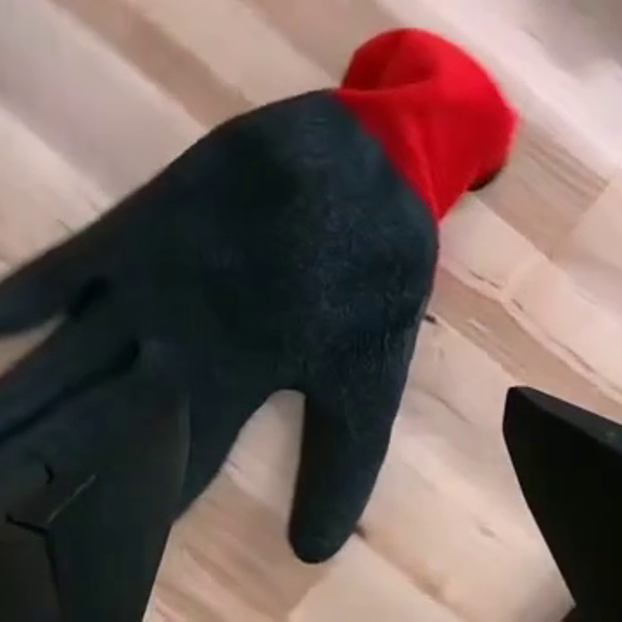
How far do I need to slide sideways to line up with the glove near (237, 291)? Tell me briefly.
About 3.4 cm left.
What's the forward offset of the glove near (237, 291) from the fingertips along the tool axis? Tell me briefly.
It's 9.1 cm.
